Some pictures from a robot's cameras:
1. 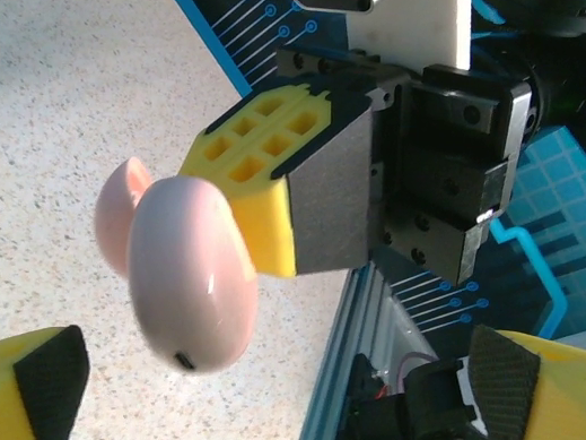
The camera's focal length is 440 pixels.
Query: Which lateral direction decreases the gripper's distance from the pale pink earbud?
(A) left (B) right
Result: (A)
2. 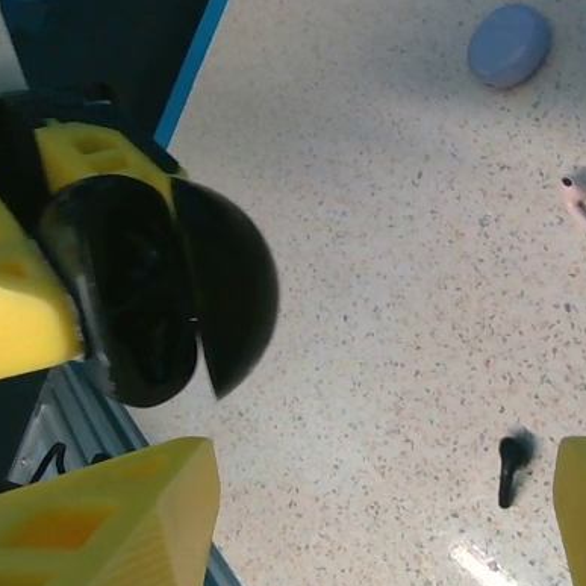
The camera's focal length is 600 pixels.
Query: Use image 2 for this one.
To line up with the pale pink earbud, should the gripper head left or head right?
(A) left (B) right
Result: (B)
